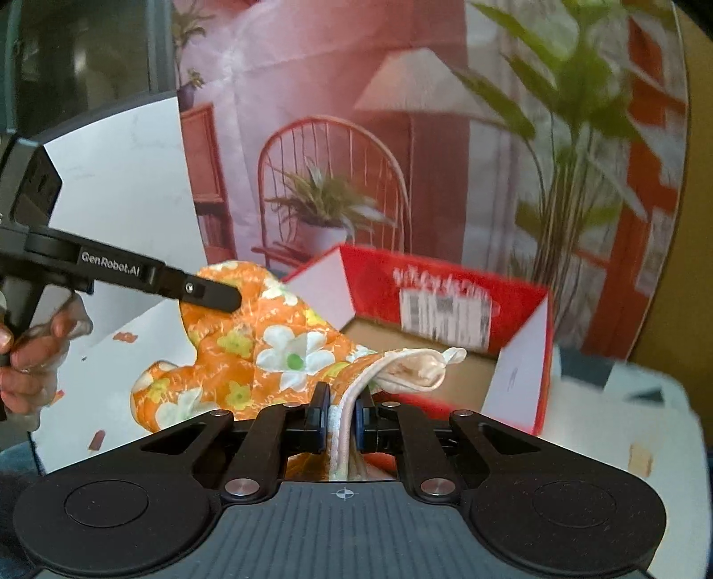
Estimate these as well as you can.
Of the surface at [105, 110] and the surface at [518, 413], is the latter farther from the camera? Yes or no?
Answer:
no
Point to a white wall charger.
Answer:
can't see any white wall charger
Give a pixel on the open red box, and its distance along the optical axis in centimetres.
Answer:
[446, 285], 42.6 centimeters
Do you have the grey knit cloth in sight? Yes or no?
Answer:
no
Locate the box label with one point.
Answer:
[446, 312]
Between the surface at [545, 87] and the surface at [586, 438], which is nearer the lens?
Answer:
the surface at [586, 438]
